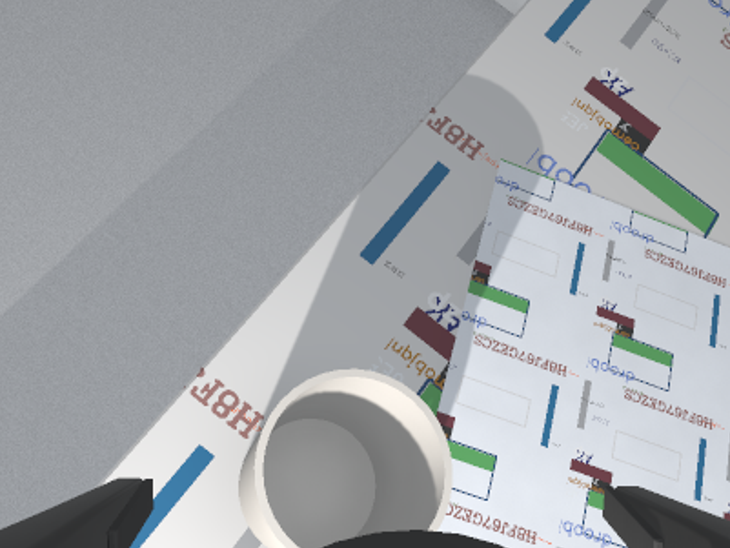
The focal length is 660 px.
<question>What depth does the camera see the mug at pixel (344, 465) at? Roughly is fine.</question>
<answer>335 mm</answer>
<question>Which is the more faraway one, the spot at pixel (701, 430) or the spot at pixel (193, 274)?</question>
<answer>The spot at pixel (193, 274)</answer>
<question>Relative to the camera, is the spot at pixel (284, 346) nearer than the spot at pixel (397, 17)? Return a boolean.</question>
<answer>True</answer>
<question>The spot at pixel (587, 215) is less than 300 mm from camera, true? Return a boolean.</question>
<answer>False</answer>
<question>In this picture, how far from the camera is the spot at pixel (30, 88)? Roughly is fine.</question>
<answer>1186 mm</answer>
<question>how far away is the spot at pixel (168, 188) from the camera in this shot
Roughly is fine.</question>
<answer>1179 mm</answer>
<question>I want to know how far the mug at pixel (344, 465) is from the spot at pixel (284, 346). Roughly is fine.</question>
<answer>70 mm</answer>
